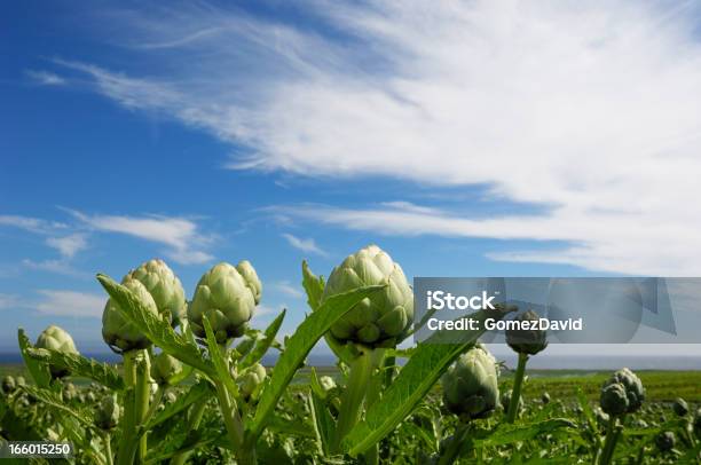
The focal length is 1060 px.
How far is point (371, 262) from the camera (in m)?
1.14
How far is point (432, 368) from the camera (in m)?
1.06
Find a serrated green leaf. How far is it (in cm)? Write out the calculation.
Position in the image: (415, 383)
Edge pixels: (347, 450), (498, 306)
Apparent size = √((498 − 347)² + (450 − 306)²) = 209 px
Actual size ≈ 20.7 cm
Distance from the camera = focal length × actual size / apparent size = 1060 × 20.7 / 209 = 105.0 cm
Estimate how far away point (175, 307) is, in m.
1.49
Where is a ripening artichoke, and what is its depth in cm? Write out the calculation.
Position in the image: (375, 308)
Edge pixels: (362, 249), (381, 346)
Apparent size = √((381 − 362)² + (346 − 249)²) = 99 px
Actual size ≈ 10.5 cm
Distance from the camera = focal length × actual size / apparent size = 1060 × 10.5 / 99 = 112.4 cm
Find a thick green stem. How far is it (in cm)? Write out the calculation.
Position in the image: (353, 396)
Edge pixels: (336, 451), (368, 349)
Apparent size = √((368 − 336)² + (451 − 349)²) = 107 px
Actual size ≈ 11.6 cm
Distance from the camera = focal length × actual size / apparent size = 1060 × 11.6 / 107 = 114.9 cm
